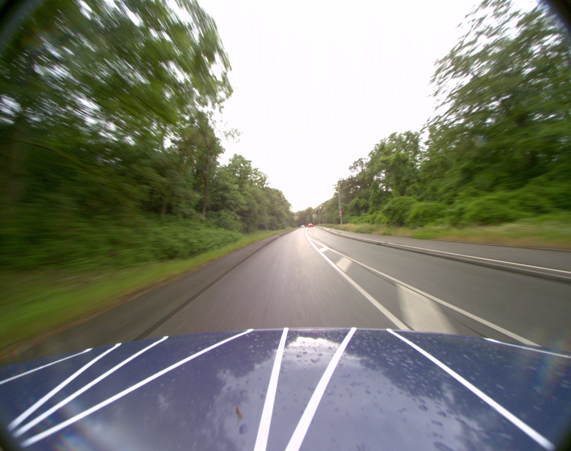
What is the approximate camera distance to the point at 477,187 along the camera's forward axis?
1562 centimetres

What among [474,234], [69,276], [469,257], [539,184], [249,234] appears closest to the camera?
[69,276]

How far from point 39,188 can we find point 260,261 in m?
10.7

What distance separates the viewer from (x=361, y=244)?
15432 mm

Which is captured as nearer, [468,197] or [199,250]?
[199,250]

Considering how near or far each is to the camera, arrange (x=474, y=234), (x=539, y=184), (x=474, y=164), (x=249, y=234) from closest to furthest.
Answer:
(x=474, y=234) < (x=539, y=184) < (x=474, y=164) < (x=249, y=234)

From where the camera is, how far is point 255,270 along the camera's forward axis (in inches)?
300

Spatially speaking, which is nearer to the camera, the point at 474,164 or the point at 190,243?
the point at 190,243

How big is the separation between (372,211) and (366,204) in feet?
17.6

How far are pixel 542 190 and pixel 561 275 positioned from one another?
11.2 meters

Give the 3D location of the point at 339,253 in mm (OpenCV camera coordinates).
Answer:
(2987, 1440, 11312)

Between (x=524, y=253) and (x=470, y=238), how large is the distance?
2784mm

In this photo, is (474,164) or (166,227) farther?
(474,164)

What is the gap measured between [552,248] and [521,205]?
6783 millimetres

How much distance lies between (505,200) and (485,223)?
1811 mm

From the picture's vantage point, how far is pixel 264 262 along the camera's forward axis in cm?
927

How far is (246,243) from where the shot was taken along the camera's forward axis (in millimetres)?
16220

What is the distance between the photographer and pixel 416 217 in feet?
55.9

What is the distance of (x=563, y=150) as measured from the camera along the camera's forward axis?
471 inches

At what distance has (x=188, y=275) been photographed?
6.73 metres

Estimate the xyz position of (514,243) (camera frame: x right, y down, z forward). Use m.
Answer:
(9.51, 0.66, 8.35)

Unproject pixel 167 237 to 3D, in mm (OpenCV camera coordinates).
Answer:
(-6028, 494, 10140)

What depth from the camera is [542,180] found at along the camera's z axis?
1217cm
